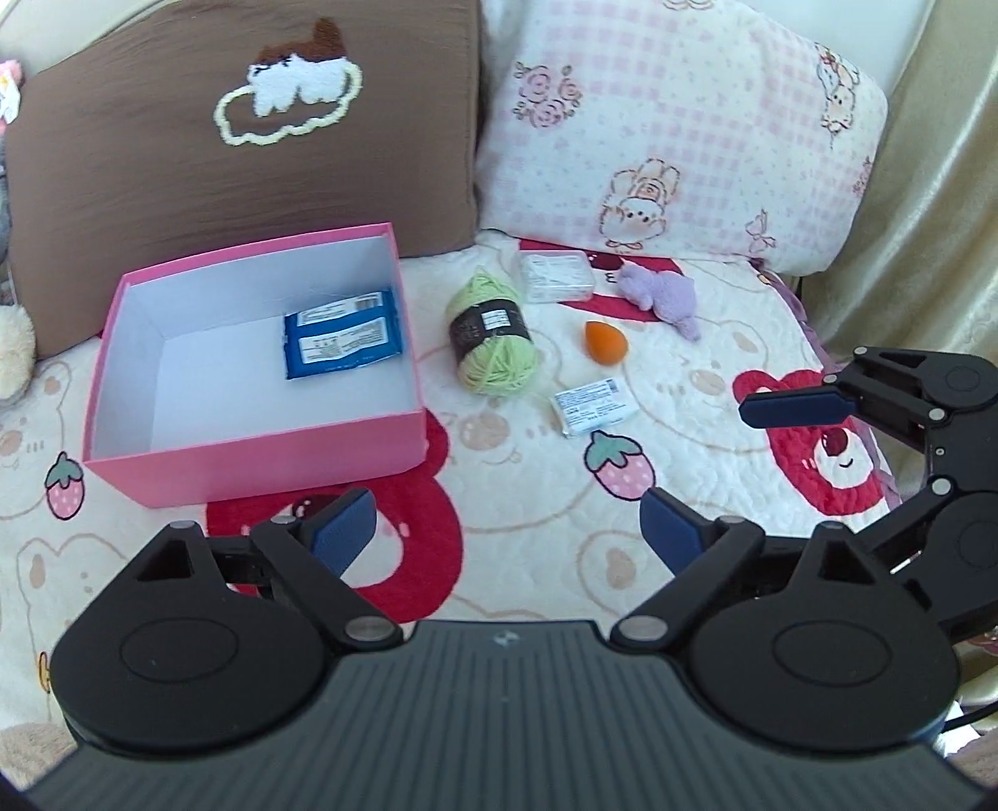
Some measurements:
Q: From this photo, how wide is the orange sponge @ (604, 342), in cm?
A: 4.8 cm
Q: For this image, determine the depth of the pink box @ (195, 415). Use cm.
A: 39.3 cm
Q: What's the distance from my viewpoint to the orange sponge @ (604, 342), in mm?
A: 479 mm
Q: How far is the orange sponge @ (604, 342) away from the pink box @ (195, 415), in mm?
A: 429 mm
